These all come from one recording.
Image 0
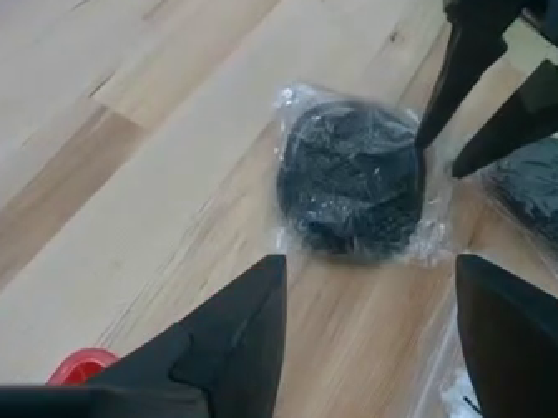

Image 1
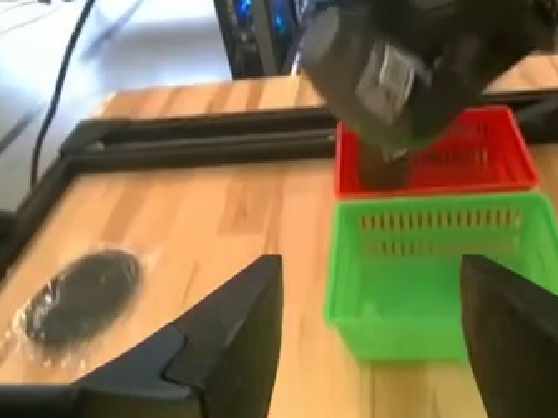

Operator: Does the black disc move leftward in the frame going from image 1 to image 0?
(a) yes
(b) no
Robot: b
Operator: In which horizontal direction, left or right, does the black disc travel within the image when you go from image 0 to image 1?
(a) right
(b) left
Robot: b
